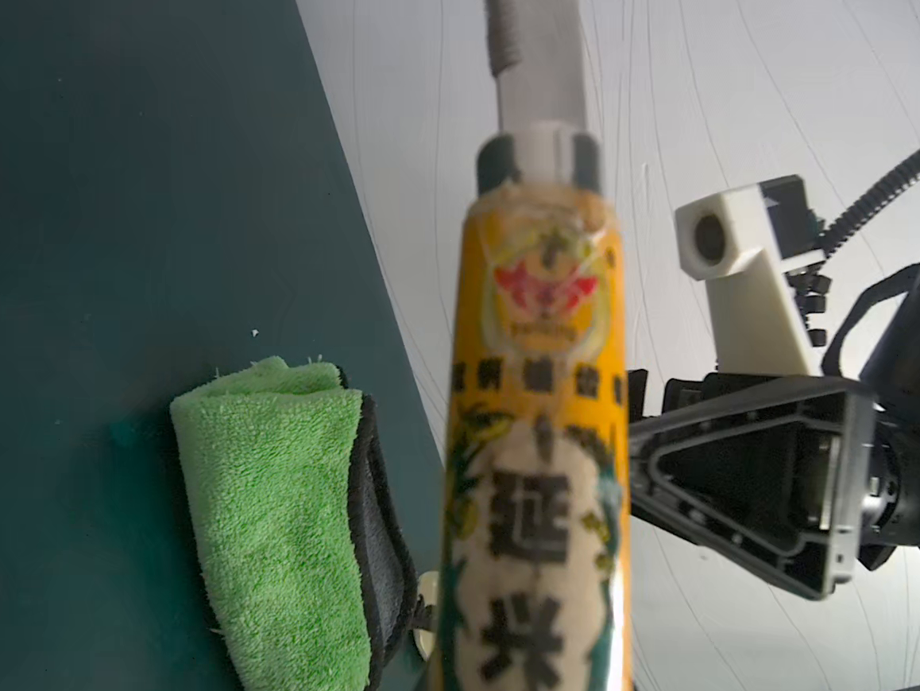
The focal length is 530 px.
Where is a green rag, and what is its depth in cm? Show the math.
Location: (307, 567)
Endpoints: (202, 574), (394, 526)
Size in pixels = √((394 − 202)² + (574 − 526)²) = 198 px
True size ≈ 8.5 cm
Depth = focal length × true size / size in pixels = 530 × 8.5 / 198 = 22.8 cm
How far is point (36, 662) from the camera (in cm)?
15.7
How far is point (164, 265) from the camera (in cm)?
25.2
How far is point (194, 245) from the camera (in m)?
0.277
